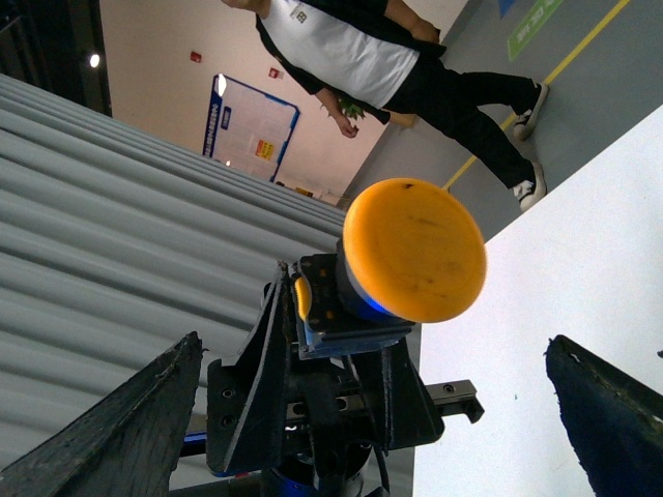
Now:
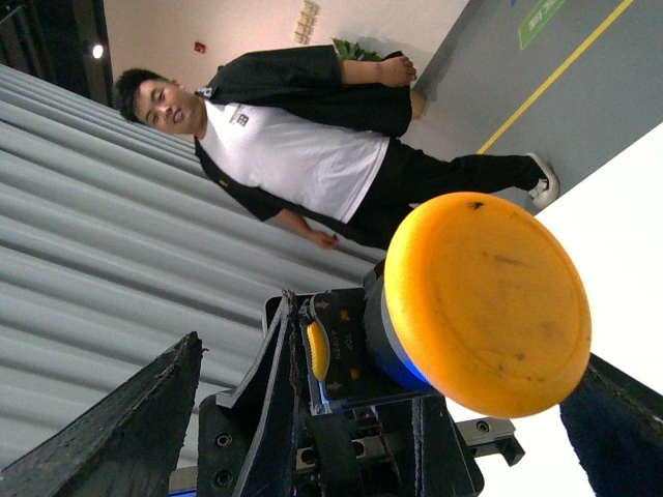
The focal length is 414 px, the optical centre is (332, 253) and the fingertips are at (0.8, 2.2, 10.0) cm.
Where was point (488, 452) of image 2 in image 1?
[453, 412]
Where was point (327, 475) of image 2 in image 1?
[314, 420]
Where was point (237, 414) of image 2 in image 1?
[239, 372]
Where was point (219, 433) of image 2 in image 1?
[224, 388]
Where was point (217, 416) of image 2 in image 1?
[222, 375]
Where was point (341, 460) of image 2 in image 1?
[325, 407]
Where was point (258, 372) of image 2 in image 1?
[257, 331]
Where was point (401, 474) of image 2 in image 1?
[376, 422]
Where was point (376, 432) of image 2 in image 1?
[357, 392]
